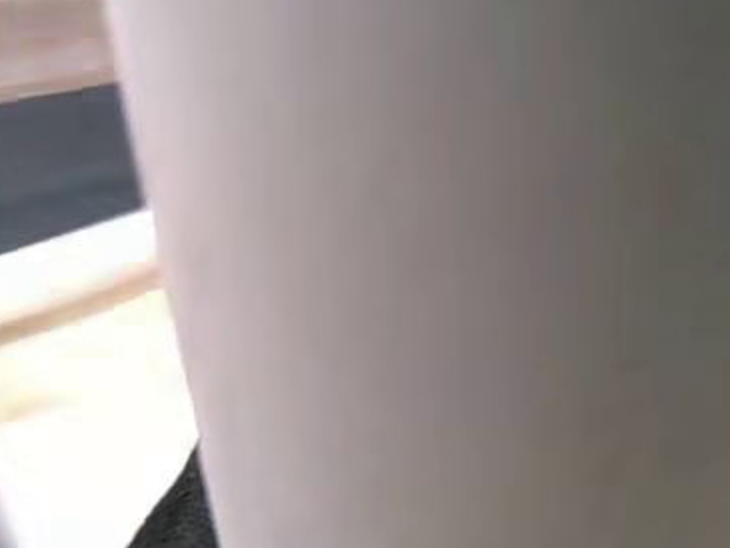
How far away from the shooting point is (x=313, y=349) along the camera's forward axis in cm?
5.3

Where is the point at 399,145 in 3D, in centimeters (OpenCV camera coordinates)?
(0.2, -0.7, 4.7)

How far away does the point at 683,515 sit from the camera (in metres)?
0.05

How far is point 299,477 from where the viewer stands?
0.189 feet

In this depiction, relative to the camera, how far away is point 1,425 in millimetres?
274

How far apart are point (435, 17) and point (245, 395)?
0.03 meters

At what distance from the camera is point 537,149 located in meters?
0.05

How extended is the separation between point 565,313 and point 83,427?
0.25m

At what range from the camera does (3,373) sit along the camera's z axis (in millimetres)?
290

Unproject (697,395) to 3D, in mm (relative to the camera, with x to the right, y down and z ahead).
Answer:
(21, 8, 50)

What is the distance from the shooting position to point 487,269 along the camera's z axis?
1.90 inches

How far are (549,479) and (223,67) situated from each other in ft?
0.11

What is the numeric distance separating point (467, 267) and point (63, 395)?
0.26 meters

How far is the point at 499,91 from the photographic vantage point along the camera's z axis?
0.148 ft

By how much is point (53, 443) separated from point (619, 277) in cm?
25.2

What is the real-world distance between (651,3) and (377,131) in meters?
0.02

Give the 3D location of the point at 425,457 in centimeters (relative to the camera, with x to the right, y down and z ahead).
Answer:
(0.4, 1.2, 5.4)

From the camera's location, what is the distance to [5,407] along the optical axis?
28.0 centimetres
